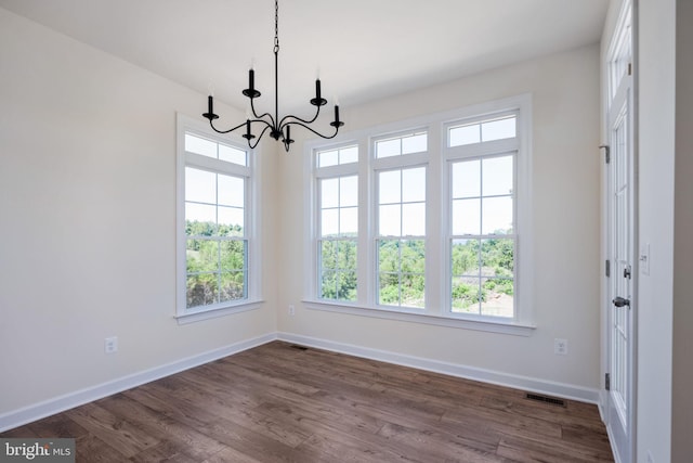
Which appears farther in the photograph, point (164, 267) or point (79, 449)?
point (164, 267)

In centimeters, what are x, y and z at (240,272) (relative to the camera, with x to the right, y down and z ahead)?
(-125, 49, 418)

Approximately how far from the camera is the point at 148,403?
274cm

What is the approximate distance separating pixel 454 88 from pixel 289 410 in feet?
10.4

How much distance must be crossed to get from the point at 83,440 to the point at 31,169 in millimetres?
1869

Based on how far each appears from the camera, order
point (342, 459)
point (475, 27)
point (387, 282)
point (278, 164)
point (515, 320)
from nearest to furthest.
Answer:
1. point (342, 459)
2. point (475, 27)
3. point (515, 320)
4. point (387, 282)
5. point (278, 164)

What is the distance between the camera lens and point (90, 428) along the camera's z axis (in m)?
2.37

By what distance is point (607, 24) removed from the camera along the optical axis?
2.39 meters

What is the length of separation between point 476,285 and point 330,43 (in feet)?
8.01

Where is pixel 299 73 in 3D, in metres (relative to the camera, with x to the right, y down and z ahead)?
(-0.43, -1.46, 3.25)

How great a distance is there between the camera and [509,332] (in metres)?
3.07

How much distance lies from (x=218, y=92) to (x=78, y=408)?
3042mm

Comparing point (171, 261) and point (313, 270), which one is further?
point (313, 270)

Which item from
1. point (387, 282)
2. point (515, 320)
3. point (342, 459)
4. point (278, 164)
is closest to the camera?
point (342, 459)

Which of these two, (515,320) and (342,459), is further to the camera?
(515,320)

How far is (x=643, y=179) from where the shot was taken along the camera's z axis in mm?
1519

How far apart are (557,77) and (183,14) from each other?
2.90 metres

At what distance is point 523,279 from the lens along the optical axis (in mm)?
3027

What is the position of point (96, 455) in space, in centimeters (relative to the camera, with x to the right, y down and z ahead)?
(-147, 132, 207)

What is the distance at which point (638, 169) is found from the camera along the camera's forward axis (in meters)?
1.61

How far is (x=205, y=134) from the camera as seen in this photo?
3719 mm

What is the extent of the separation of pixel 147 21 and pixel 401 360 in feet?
11.8

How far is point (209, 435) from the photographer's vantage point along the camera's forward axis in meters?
2.31
